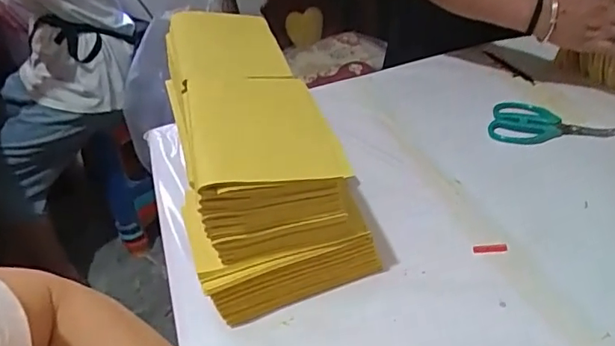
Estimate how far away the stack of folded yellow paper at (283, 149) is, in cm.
56.9
